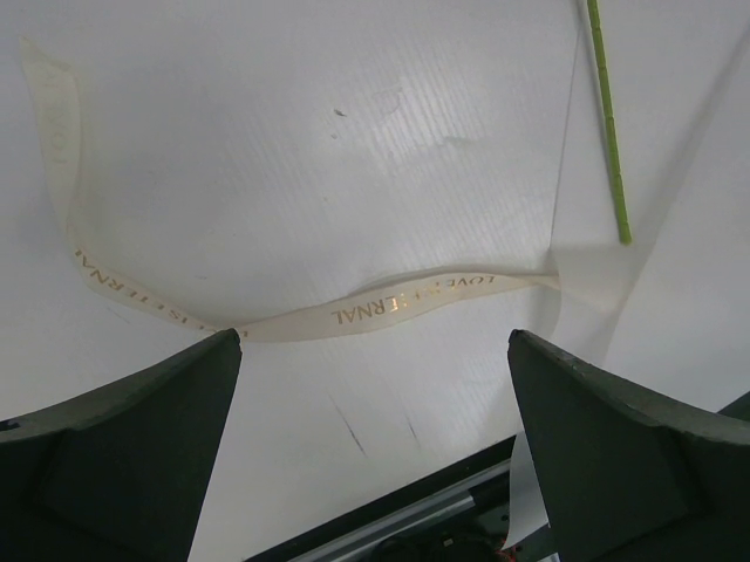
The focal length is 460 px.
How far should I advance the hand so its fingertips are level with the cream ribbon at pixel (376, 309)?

101 mm

